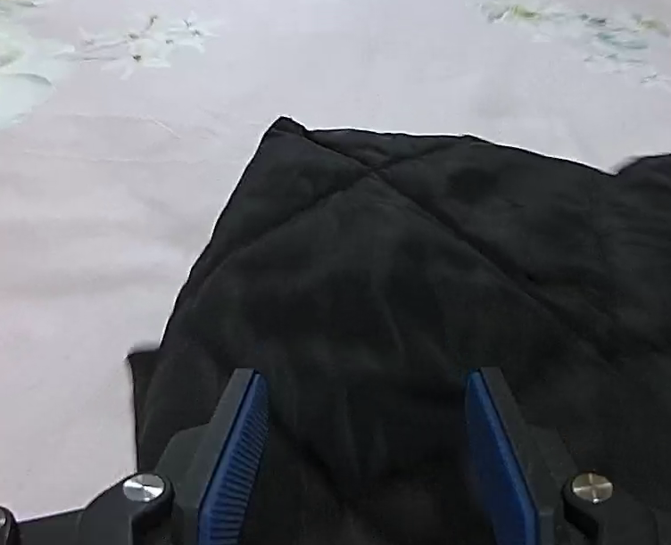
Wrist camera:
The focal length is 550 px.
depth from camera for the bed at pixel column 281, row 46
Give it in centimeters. 41.6 cm
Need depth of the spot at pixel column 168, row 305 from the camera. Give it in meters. 0.247 m
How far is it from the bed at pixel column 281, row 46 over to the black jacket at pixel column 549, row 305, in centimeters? 34.3 cm
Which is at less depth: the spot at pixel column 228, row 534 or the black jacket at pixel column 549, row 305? The spot at pixel column 228, row 534
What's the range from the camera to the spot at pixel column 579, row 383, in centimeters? 13.7 cm
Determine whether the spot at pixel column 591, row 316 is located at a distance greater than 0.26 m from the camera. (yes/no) No
